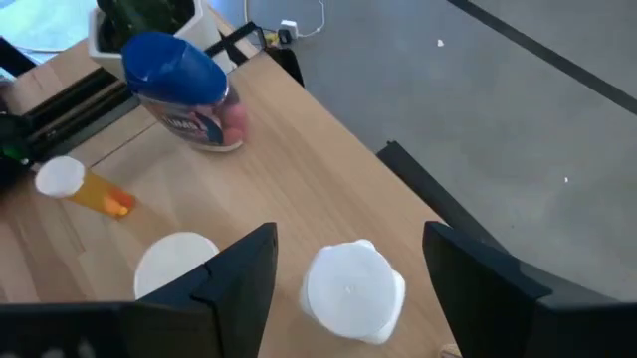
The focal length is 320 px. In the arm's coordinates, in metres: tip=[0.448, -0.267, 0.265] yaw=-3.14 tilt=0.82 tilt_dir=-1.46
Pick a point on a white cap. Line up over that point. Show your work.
White cap: at (61, 174)
Spot straight below the gripper: (358, 258)
Gap right in the picture ≈ -0.186 m
Gap up in the picture ≈ 0.058 m
Picture right, in the arm's axes = (cos(yaw), sin(yaw)) = (cos(-3.14), sin(-3.14)) = (-1.000, -0.002)
Picture up, in the arm's axes = (-sin(yaw), cos(yaw)) = (0.002, -1.000)
Move = gap right × picture right + gap up × picture up = -0.186 × (-1.000, -0.002) + 0.058 × (0.002, -1.000) = (0.186, -0.058) m
New position = tip + move = (0.448, -0.267) + (0.186, -0.058) = (0.634, -0.325) m
Distance to move = √(0.186² + (-0.058)²) = 0.195 m
Lined up before the move (within 0.02 m)? 0.195 ≥ 0.02, so no
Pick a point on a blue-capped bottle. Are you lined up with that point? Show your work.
Blue-capped bottle: at (177, 81)
Spot straight below the gripper: (358, 258)
Gap right in the picture ≈ -0.106 m
Gap up in the picture ≈ 0.107 m
Picture right, in the arm's axes = (cos(yaw), sin(yaw)) = (cos(-3.14), sin(-3.14)) = (-1.000, -0.002)
Picture up, in the arm's axes = (-sin(yaw), cos(yaw)) = (0.002, -1.000)
Move = gap right × picture right + gap up × picture up = -0.106 × (-1.000, -0.002) + 0.107 × (0.002, -1.000) = (0.106, -0.107) m
New position = tip + move = (0.448, -0.267) + (0.106, -0.107) = (0.554, -0.374) m
Distance to move = √(0.106² + (-0.107)²) = 0.151 m
Lined up (within 0.02 m)? 0.151 ≥ 0.02, so no
